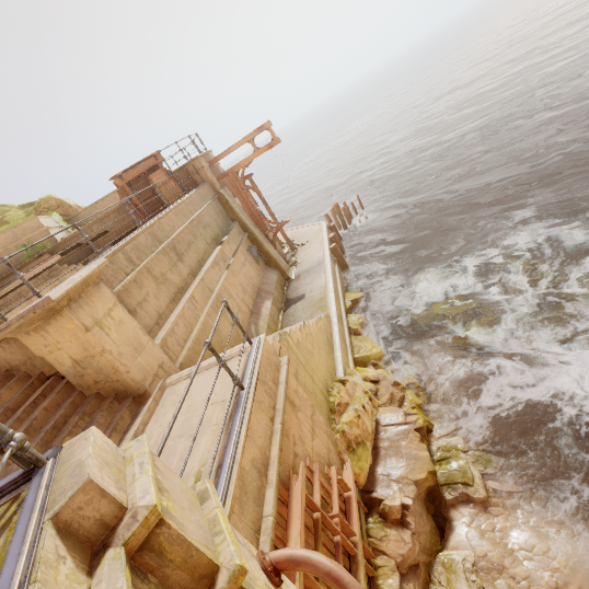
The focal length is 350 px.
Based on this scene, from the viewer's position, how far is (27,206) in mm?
18335

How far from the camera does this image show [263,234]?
17.3m

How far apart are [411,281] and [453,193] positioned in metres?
9.01

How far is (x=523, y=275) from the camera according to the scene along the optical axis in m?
11.9

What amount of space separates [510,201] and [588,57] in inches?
938

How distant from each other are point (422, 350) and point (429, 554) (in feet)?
21.1

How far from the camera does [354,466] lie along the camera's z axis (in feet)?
23.2

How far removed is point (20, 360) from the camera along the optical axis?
6574 millimetres

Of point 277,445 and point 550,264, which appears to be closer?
point 277,445

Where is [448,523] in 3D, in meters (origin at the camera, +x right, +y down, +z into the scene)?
(2.91, 4.36, 6.80)

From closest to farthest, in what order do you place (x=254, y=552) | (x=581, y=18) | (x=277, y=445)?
(x=254, y=552)
(x=277, y=445)
(x=581, y=18)

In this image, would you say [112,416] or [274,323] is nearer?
[112,416]

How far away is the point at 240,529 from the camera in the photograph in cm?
366

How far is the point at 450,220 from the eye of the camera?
754 inches

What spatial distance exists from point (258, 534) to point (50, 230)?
15.5m

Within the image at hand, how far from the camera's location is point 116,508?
178cm

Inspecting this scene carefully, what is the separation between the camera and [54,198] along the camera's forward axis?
17.8 meters

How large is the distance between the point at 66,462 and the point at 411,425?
7.69m

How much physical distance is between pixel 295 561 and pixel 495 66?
62.7 metres

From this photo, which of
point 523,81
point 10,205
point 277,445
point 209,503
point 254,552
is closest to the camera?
point 209,503

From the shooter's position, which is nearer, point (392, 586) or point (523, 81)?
point (392, 586)

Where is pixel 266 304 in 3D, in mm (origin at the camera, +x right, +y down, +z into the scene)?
(-1146, 412, 14014)

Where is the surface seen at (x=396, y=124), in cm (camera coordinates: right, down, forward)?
(1507, -2527, 5252)
